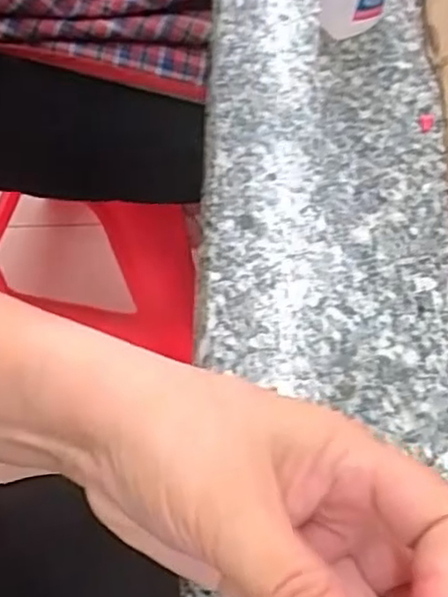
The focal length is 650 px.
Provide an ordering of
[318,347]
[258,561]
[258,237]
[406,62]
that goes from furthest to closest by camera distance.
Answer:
[406,62] → [258,237] → [318,347] → [258,561]

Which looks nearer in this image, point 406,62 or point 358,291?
point 358,291

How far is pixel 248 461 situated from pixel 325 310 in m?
0.106

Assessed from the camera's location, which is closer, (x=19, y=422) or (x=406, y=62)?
(x=19, y=422)

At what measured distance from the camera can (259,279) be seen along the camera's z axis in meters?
0.270

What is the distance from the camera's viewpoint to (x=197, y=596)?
0.686ft

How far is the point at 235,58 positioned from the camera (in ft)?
1.096

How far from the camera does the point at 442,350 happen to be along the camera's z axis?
0.817ft

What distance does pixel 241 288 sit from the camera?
268 millimetres

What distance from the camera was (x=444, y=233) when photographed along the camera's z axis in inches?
10.86

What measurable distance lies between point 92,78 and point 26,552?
0.347 metres

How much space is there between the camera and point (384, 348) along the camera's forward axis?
0.251 m

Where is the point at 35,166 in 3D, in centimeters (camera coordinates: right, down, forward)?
(-15.3, -10.6, 55.0)

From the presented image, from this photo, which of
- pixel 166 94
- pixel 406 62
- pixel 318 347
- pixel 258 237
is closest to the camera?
pixel 318 347

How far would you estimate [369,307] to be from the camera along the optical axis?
260mm

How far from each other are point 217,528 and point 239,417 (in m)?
0.031

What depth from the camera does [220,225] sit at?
0.931 feet

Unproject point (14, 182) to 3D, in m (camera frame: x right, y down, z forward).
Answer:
(-0.181, -0.098, 0.581)

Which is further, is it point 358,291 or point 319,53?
point 319,53

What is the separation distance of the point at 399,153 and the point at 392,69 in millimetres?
52

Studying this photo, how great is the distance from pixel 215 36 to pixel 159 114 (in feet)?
0.617

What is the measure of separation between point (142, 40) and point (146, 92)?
3.7cm

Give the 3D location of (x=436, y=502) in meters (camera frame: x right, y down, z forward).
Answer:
(0.056, 0.053, 0.164)
